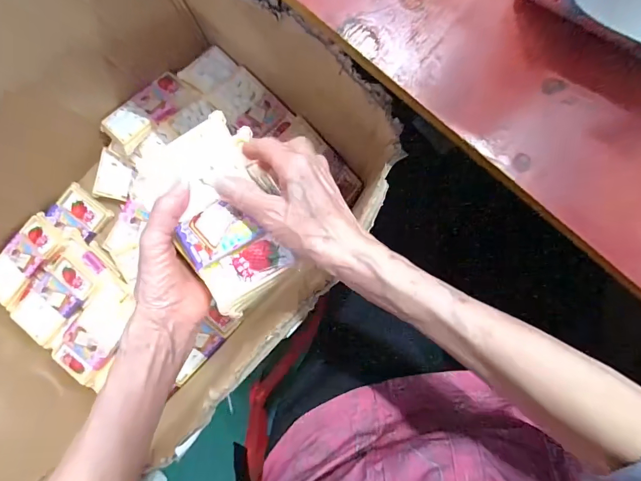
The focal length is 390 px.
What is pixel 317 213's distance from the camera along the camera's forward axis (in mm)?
244

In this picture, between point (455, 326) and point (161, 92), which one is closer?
point (455, 326)

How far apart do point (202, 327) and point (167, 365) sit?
0.29 m

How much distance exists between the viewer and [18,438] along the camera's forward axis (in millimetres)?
500

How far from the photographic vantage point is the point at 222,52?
1.938ft

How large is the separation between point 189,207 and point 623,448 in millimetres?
301

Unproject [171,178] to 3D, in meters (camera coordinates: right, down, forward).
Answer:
(-0.113, -0.046, 0.295)

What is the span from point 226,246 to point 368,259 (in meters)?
0.12

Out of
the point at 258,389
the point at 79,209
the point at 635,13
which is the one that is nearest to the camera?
the point at 635,13

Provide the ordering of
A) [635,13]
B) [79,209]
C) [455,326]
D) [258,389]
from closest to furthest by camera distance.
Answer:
1. [455,326]
2. [635,13]
3. [79,209]
4. [258,389]

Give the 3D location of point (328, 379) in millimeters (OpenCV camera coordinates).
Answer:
(16, 263, 741)

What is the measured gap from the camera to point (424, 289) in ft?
0.75

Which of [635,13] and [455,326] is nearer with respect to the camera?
[455,326]

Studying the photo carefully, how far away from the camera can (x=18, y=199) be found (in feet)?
1.93

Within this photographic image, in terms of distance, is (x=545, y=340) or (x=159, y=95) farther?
(x=159, y=95)

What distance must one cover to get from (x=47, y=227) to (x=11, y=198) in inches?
2.40

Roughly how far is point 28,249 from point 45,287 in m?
0.06

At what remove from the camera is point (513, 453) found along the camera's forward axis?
321 mm

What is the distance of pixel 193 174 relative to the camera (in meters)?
0.30

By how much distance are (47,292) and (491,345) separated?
0.63m

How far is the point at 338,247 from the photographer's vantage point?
0.767 ft

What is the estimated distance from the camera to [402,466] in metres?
0.30

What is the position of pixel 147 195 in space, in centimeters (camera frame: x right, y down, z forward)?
(-13.4, -3.5, 30.4)
